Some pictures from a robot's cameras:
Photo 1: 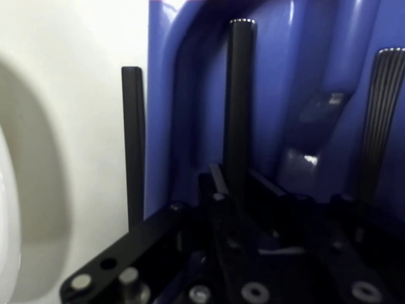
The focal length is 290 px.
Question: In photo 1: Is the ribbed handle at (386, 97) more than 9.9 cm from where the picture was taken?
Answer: yes

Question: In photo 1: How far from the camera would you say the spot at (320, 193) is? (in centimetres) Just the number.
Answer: 17.3

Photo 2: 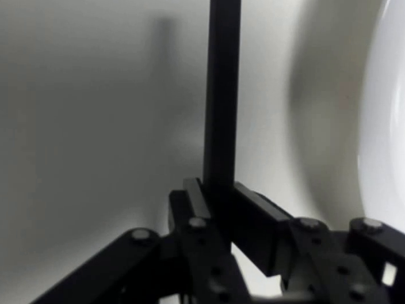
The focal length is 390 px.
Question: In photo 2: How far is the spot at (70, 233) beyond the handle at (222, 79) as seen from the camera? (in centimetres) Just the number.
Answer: 6.2

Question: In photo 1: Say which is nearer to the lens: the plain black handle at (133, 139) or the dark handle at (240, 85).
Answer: dark handle

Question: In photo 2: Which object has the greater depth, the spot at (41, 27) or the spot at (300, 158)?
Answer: spot at (300, 158)

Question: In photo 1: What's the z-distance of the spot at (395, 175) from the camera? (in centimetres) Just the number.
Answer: 16.0

